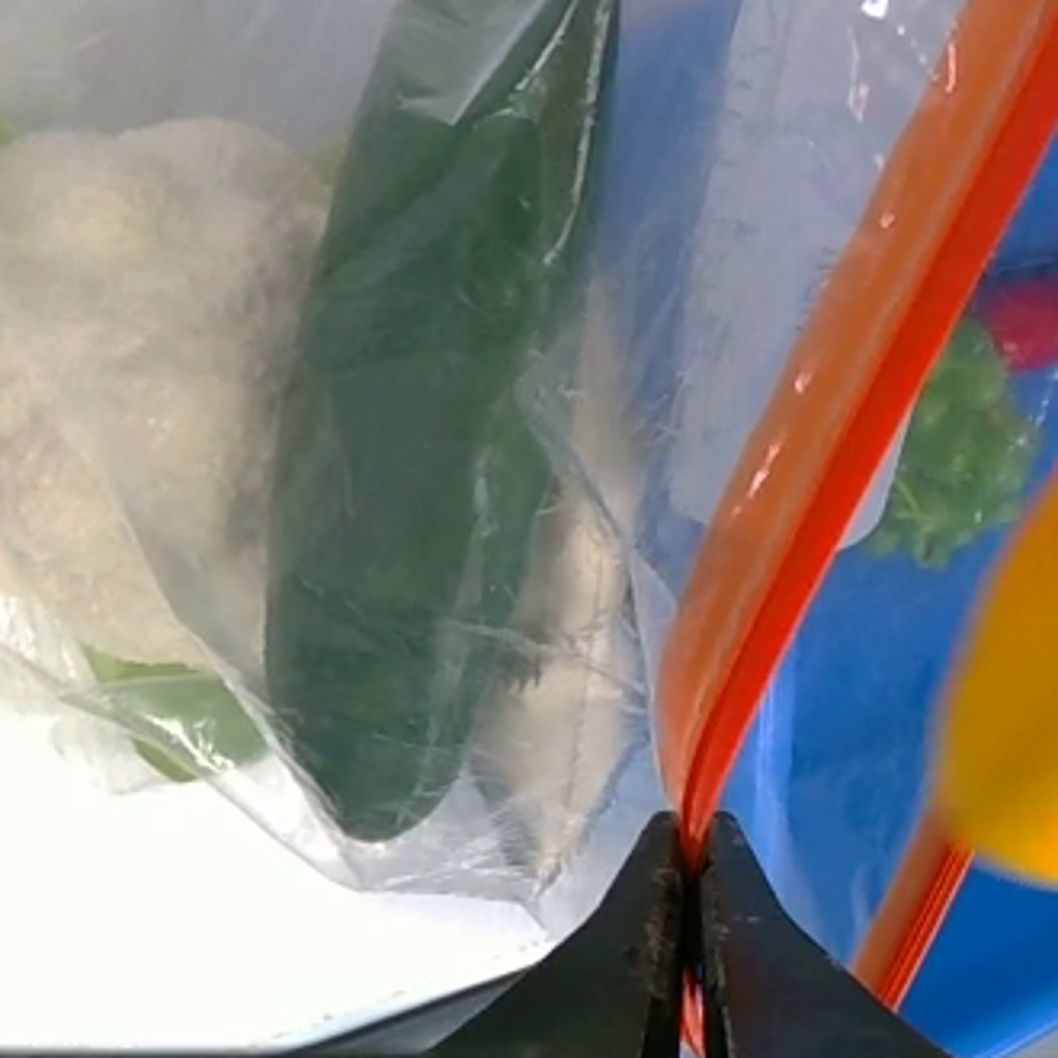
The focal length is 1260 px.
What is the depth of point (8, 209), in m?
0.25
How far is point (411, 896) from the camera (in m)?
0.38
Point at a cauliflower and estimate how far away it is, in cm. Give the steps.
Pixel: (75, 331)
Edges: (42, 605), (113, 135)
Apparent span = √((113 − 42)² + (605 − 135)²) = 475 px
True span ≈ 9.9 cm
Depth = focal length × true span / apparent span = 1260 × 9.9 / 475 = 26.3 cm
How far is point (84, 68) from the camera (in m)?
0.25
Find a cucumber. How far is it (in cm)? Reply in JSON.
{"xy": [411, 466], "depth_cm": 28.0}
